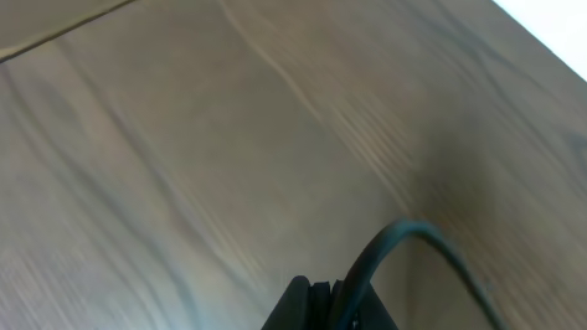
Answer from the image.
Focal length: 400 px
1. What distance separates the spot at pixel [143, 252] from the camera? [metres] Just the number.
0.427
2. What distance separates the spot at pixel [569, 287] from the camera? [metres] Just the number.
0.428
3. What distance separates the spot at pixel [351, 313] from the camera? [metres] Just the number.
0.081
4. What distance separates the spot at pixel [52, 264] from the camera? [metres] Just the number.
0.420
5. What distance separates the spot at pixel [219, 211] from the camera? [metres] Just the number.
0.446
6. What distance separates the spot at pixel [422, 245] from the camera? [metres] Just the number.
0.440
